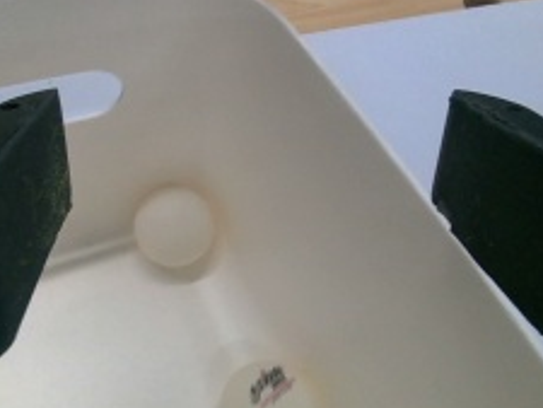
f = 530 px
If the camera had to face away from the white ball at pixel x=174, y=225, which way would it rotate, left or right?
Right.

Suppose the white ball moved straight down the image without any sideways drift. Would it end up in the right half of the frame?
No.

